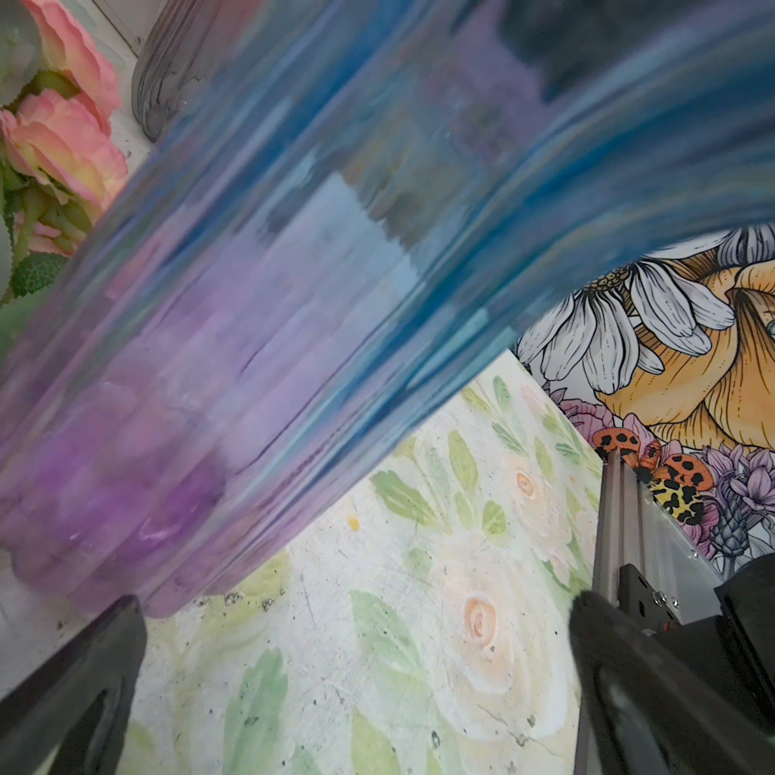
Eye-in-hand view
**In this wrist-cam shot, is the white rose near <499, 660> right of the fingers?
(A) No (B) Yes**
B

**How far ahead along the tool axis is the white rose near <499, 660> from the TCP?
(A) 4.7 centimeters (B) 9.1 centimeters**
B

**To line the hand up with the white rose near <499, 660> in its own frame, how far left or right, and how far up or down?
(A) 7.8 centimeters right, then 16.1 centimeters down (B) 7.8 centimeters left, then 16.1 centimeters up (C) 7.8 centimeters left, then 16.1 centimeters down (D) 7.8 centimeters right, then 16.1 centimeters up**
A

